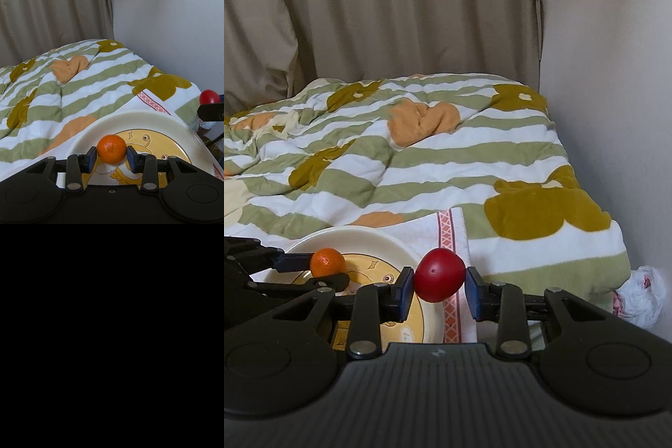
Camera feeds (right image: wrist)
Measure the orange located at (327,262) to the white plastic bag located at (640,296), straight line. Use a full sentence.
distance from the orange located at (327,262) to the white plastic bag located at (640,296) is roughly 24.7 inches
Which has the lower depth value, the green-striped flowered blanket located at (433,165) or the orange located at (327,262)? Use a full sentence.
Between the green-striped flowered blanket located at (433,165) and the orange located at (327,262), the one closer to the camera is the orange.
When you look at this photo, can you tell me which of the two, the red fruit located at (439,275) or the white plastic bag located at (640,296), is positioned farther away from the camera that took it? Use a full sentence.
Between the red fruit located at (439,275) and the white plastic bag located at (640,296), the more distant from the lens is the white plastic bag.
